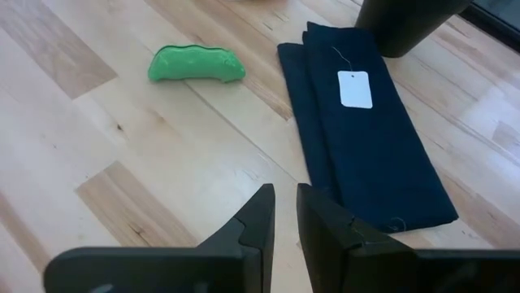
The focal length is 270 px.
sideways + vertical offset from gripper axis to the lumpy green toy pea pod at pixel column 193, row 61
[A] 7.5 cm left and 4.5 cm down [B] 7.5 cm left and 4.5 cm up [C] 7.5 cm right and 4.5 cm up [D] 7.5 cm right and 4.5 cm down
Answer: [B] 7.5 cm left and 4.5 cm up
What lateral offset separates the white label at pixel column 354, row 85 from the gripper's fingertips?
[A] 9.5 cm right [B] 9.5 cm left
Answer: [A] 9.5 cm right
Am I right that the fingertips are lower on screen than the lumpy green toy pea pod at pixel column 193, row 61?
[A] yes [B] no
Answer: [A] yes
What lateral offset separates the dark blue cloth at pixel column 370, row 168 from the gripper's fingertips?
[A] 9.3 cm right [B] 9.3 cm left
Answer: [A] 9.3 cm right
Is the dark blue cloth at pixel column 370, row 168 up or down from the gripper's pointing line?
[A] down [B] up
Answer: [A] down
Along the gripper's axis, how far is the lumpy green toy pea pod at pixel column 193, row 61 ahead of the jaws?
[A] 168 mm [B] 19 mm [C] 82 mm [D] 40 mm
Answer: [A] 168 mm
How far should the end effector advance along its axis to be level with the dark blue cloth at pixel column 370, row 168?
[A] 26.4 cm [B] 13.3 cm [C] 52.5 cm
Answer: [B] 13.3 cm
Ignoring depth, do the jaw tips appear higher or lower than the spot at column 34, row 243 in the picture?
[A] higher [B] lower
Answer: [A] higher
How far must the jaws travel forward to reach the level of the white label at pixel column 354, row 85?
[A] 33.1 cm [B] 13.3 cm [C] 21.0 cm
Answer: [C] 21.0 cm
